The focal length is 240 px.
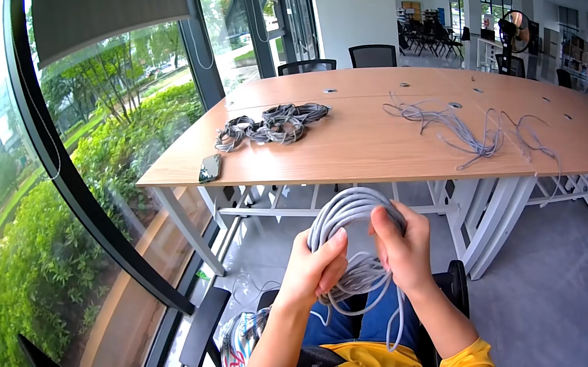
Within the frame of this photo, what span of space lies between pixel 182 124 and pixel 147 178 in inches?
45.85

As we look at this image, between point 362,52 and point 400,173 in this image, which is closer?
point 400,173

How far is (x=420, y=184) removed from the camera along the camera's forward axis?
6.098 ft

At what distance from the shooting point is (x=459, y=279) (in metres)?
0.443

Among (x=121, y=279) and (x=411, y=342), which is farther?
(x=121, y=279)

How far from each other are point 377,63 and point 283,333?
7.930ft

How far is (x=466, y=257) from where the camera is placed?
2.854 ft

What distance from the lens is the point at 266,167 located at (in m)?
0.712

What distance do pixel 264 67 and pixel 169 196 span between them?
6.602ft

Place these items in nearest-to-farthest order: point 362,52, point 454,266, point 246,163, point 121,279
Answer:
point 454,266, point 246,163, point 121,279, point 362,52

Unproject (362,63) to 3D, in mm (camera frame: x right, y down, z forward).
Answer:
(652, -1167, 2086)

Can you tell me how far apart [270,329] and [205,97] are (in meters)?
1.550

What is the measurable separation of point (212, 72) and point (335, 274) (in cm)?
151.8

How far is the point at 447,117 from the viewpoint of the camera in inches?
27.36

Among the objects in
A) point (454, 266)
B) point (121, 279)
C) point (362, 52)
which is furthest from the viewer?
point (362, 52)

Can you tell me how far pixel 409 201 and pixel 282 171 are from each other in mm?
1651

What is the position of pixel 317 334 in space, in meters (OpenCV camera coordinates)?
(0.053, 0.369, 0.505)

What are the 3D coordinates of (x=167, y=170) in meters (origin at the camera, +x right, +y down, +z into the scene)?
(-0.475, -0.047, 0.821)

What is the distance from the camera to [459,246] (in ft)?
3.148

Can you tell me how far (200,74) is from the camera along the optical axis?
4.583ft

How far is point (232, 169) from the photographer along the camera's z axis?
74.2 cm

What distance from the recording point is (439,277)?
1.606 feet
